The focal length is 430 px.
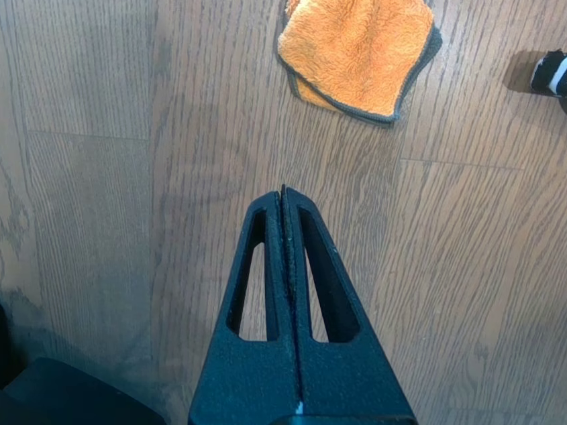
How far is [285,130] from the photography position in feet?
1.421

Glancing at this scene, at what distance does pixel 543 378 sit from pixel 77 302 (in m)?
0.586

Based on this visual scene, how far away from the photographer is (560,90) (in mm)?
378

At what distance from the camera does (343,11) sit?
358mm

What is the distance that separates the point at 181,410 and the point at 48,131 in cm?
37.9

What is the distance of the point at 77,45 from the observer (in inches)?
15.57

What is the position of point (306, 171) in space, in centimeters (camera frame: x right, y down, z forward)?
(2.1, -4.1, 44.9)

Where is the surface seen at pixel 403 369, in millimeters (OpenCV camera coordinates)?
(147, 196, 544)

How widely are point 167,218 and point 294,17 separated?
236 millimetres

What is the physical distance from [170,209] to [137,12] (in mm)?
194

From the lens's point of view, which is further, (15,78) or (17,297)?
(17,297)

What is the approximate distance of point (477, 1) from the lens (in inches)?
16.03

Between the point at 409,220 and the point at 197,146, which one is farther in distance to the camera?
the point at 409,220

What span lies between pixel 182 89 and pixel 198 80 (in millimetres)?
17

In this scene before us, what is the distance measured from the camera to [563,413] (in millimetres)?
587

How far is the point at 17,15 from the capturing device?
1.257ft

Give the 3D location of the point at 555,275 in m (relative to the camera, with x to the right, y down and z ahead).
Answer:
(0.306, 0.071, 0.511)

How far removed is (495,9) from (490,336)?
36.1cm

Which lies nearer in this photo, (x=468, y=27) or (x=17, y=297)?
(x=468, y=27)

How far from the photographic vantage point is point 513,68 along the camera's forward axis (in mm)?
430

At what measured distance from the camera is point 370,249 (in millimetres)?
483
